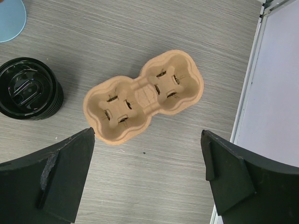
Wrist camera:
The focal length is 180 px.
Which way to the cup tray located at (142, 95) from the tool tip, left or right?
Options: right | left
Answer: left
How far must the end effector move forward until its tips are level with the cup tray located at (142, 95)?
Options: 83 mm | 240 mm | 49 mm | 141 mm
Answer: 141 mm
